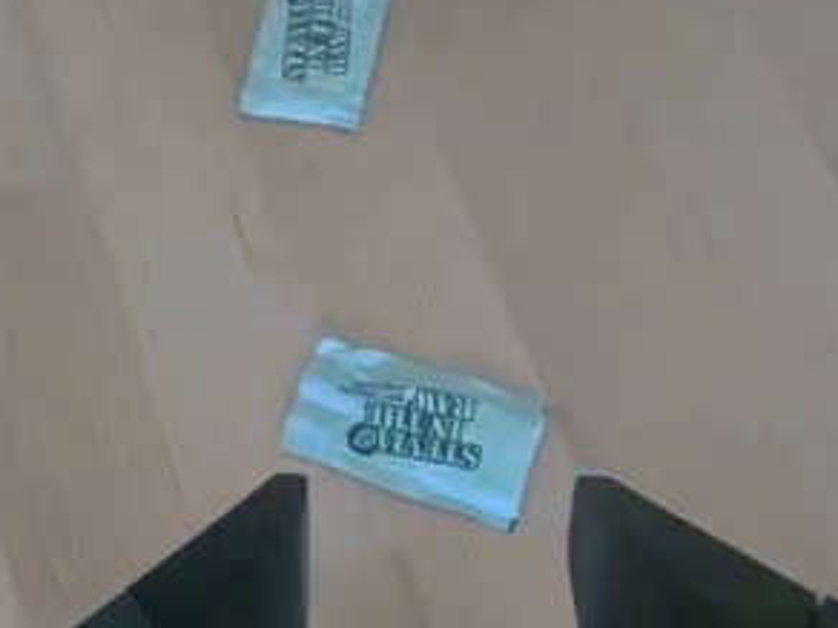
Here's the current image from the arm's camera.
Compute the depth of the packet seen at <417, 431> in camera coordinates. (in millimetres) 234 millimetres.
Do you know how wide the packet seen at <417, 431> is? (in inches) 1.3 inches.
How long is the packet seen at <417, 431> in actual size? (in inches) 2.4 inches.
